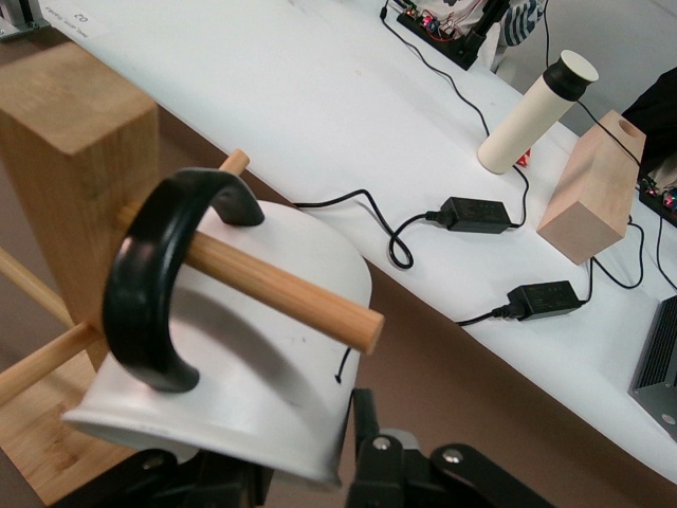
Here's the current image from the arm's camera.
- the spot at pixel (494, 146) camera range: 28.8 inches.
- true distance the spot at pixel (632, 282) to the spot at pixel (560, 349): 10.9 inches.
- camera depth of the spot at pixel (632, 282): 29.3 inches.
- the spot at pixel (560, 349) depth estimate: 23.4 inches.
- the spot at pixel (111, 376) camera range: 4.1 inches.
- the spot at pixel (447, 385) camera distance: 18.9 inches.
